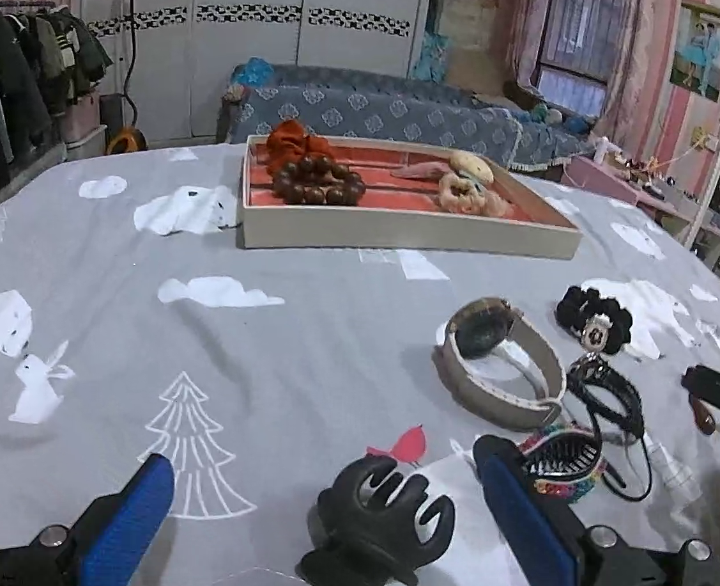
Euclidean distance the spot at 551,565 to the spot at 430,98 (centimeters) = 353.6
dist the spot at 73,388 to the spot at 209,67 (centimeters) = 359.2
estimated depth of the spot at 73,388 (centimeters) = 16.3
distance camera to the spot at 273,411 (centimeters) = 17.9
the spot at 551,565 vs the spot at 430,98 nearer camera = spot at 551,565
the spot at 618,423 depth (from camera) (centimeters) = 18.1
the spot at 209,67 camera depth (centimeters) = 287.8
range to the spot at 642,395 (centimeters) = 22.7
